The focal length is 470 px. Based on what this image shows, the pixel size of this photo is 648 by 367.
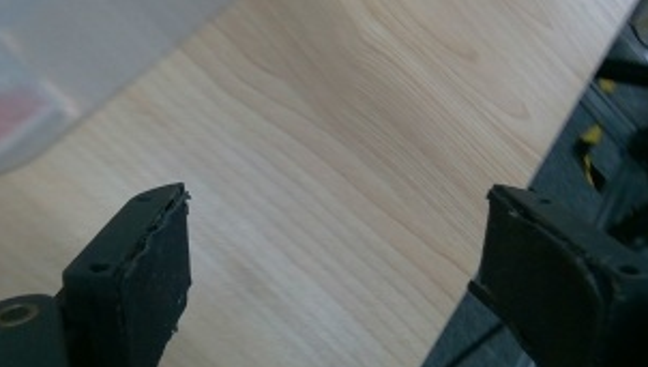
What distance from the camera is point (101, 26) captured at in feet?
0.578

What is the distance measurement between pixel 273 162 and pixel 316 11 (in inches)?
3.03

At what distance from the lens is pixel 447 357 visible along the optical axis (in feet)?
3.278

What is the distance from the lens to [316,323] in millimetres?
185

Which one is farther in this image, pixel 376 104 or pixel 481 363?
pixel 481 363

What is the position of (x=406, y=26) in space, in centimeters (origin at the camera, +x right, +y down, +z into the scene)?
(4.1, -7.8, 23.6)

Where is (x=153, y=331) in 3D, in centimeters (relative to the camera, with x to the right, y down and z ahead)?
(-2.9, 2.5, 7.8)

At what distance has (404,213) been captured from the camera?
21.2cm

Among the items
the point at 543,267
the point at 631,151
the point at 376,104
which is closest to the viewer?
the point at 543,267

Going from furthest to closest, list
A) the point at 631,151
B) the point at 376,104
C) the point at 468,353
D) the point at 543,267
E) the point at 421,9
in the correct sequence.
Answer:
the point at 631,151 → the point at 468,353 → the point at 421,9 → the point at 376,104 → the point at 543,267

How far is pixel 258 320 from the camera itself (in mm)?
176

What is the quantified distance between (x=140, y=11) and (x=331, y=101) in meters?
0.088

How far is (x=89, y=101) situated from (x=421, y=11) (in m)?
0.166

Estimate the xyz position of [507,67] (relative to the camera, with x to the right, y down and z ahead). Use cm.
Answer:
(9.8, -6.2, 25.7)

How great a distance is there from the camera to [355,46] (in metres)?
0.221

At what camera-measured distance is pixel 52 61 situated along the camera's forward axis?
0.544ft

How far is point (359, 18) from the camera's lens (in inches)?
8.88

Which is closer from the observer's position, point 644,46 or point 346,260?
point 346,260

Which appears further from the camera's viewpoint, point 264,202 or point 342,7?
point 342,7

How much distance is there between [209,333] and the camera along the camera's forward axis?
0.168 m

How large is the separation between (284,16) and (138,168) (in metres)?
0.095

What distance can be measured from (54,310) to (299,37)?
171 millimetres

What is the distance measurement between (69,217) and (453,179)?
166 millimetres
